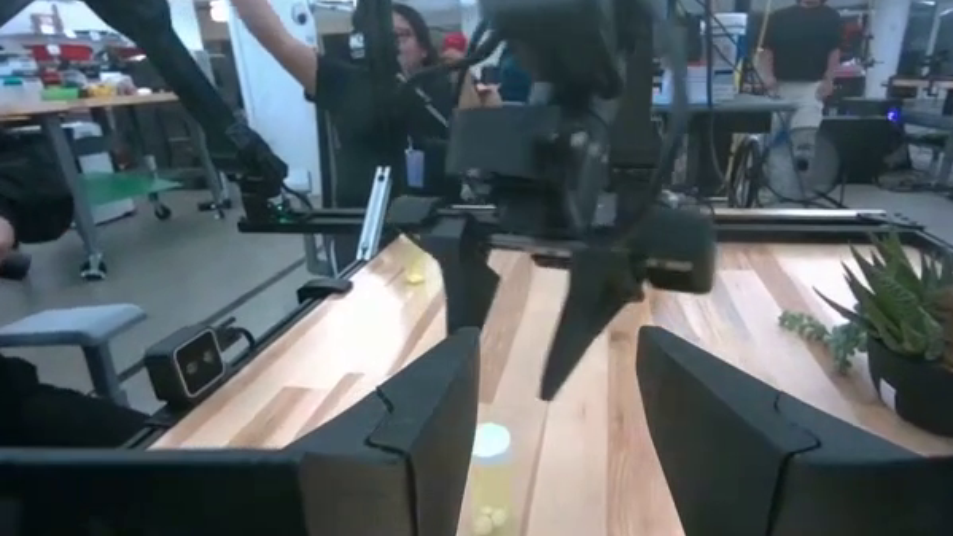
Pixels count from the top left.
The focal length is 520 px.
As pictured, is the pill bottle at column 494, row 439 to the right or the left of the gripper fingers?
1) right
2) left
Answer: 2
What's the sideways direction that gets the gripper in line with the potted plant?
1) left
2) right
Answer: 2
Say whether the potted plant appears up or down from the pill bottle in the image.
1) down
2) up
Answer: 2
